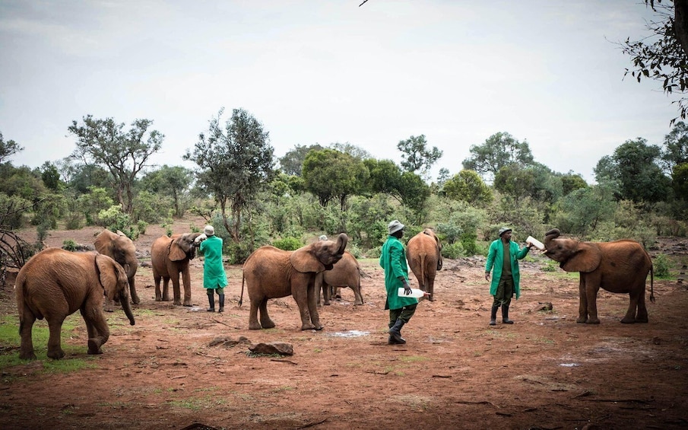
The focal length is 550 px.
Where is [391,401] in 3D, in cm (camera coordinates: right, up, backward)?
(55, -217, -646)

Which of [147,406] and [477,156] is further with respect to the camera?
[477,156]

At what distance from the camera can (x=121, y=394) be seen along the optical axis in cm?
683

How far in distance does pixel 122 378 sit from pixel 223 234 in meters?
20.9

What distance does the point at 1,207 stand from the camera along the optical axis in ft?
87.8

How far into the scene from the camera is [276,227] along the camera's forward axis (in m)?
31.5

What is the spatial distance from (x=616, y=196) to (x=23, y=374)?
42.5m

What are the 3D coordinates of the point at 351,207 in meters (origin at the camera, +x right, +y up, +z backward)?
(0.51, 0.51, -36.97)

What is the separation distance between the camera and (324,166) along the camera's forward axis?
39.8 metres

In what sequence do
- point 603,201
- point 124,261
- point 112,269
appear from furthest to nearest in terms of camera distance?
point 603,201, point 124,261, point 112,269

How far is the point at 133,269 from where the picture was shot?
1398 centimetres

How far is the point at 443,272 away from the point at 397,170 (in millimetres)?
22700

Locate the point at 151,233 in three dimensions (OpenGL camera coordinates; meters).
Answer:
(-12.82, -1.22, -36.88)

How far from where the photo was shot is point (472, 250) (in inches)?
1161

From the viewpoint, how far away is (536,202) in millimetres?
44969

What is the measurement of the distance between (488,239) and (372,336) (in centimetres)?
2630

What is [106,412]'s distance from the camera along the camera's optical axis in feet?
20.2

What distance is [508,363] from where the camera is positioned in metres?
8.30

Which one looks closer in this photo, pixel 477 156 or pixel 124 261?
pixel 124 261

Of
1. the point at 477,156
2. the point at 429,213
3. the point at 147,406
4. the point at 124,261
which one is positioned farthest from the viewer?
the point at 477,156

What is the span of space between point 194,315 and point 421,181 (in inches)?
1287

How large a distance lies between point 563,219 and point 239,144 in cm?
2385

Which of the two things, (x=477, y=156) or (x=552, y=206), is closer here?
(x=552, y=206)
